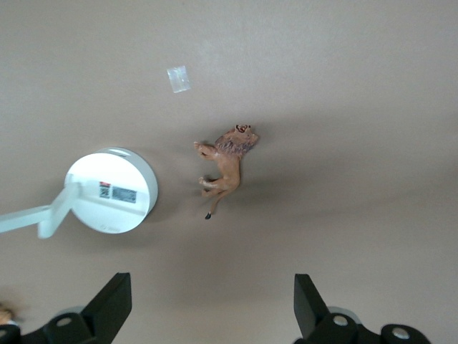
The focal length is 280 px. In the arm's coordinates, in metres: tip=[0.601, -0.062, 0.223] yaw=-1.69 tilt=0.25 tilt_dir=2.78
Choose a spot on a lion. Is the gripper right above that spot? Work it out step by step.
Lion: pixel (230, 148)
Going straight down, the gripper lands at: (232, 168)
Error right in the image ~ -0.002 m
Error up in the image ~ 0.028 m
Image right, in the arm's axes = (cos(yaw), sin(yaw)) = (cos(-1.69), sin(-1.69)) = (-0.119, -0.993)
Image up, in the arm's axes = (-sin(yaw), cos(yaw)) = (0.993, -0.119)
Move = error right * image right + error up * image up = -0.002 * (-0.119, -0.993) + 0.028 * (0.993, -0.119) = (0.028, -0.001) m
Goal = tip + move = (0.601, -0.062) + (0.028, -0.001) = (0.629, -0.063) m
Length of the move = sqrt(0.028**2 + (-0.001)**2) = 0.028 m
Lined up (within 0.02 m)? 0.028 >= 0.02, so no
